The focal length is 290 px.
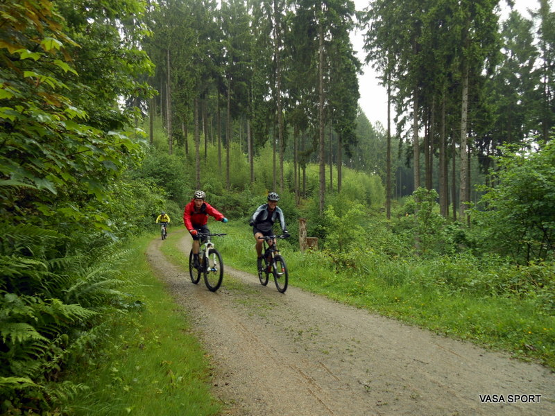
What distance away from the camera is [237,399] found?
9.45 ft

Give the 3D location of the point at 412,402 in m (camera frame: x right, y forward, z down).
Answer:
(1.33, 2.82, 1.91)

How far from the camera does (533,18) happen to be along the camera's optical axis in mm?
26875

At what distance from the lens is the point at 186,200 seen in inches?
1243

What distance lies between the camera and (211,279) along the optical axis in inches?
286

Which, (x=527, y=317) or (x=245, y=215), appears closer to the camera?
(x=527, y=317)

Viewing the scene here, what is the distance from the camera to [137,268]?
359 inches

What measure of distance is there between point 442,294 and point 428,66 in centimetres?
1915

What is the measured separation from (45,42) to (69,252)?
2.56 m

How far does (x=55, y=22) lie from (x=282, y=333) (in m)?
4.57

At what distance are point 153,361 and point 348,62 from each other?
2377 cm

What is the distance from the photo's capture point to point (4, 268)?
2410 millimetres

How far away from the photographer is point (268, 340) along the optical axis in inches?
167

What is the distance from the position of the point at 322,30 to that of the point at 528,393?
2243 centimetres

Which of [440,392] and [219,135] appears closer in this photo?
[440,392]

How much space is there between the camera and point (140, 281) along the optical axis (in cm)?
737

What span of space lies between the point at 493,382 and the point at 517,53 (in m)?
36.9

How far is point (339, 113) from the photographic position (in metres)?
25.2

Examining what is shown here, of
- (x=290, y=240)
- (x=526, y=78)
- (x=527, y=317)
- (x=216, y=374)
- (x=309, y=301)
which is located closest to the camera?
(x=216, y=374)

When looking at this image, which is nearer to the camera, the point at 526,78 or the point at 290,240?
the point at 290,240

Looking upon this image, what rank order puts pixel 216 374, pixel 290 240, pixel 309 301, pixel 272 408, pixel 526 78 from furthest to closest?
pixel 526 78 → pixel 290 240 → pixel 309 301 → pixel 216 374 → pixel 272 408

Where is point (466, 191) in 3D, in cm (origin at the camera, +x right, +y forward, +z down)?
(1234, 1872, -111)

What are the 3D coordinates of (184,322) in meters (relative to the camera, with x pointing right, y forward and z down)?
(-1.61, 4.95, 1.97)
